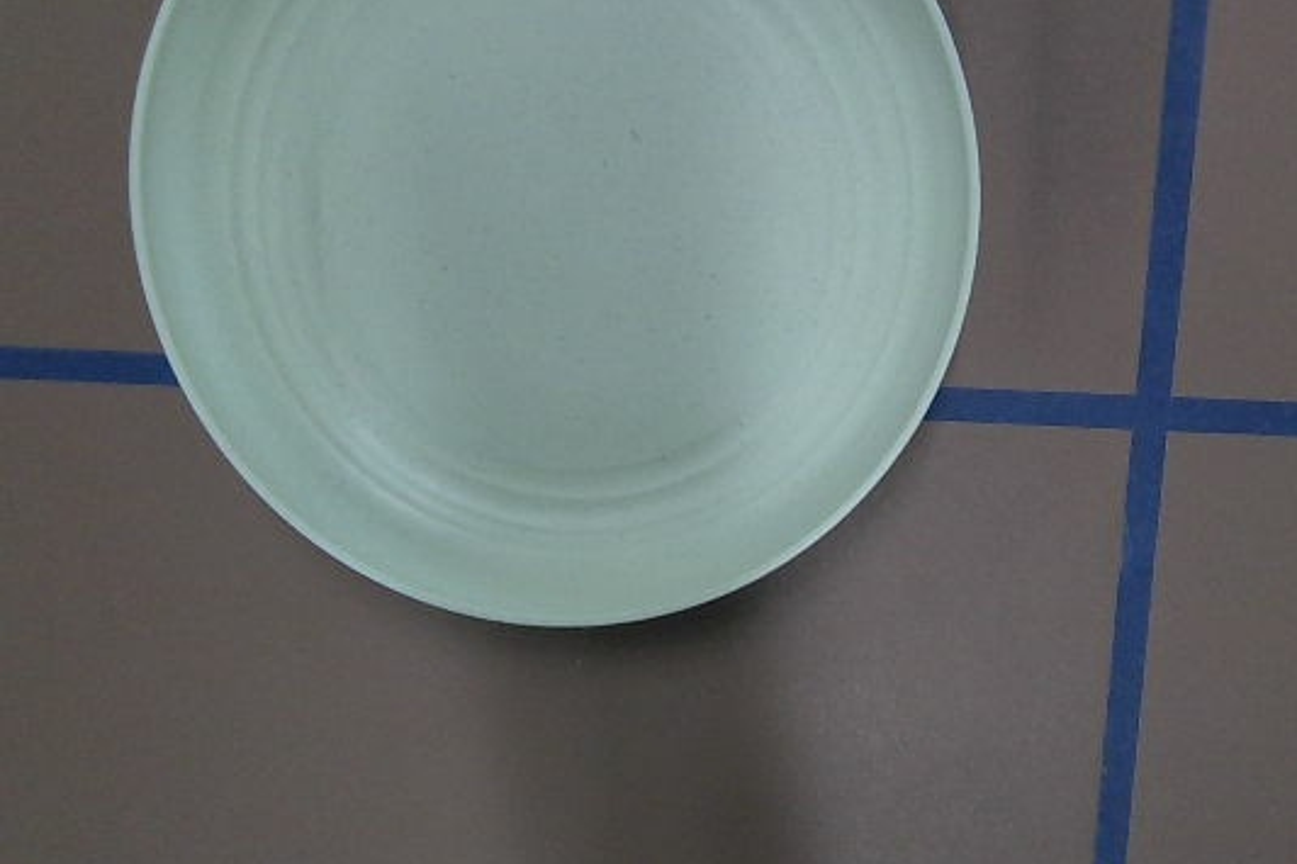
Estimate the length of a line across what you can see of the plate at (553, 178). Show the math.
Actual span ≈ 22.9 cm
Edge pixels: (137, 243), (974, 243)
Span in pixels = 974 − 137 = 837 px
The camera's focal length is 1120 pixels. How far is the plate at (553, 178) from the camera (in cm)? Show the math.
Depth = focal length × actual span ÷ span in pixels = 1120 × 22.9 ÷ 837 = 30.6 cm
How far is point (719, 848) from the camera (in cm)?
35.7
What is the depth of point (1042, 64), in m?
0.31
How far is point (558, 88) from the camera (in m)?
0.32
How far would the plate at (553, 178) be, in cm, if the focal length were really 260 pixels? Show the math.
Depth = focal length × actual span ÷ span in pixels = 260 × 22.9 ÷ 837 = 7.1 cm
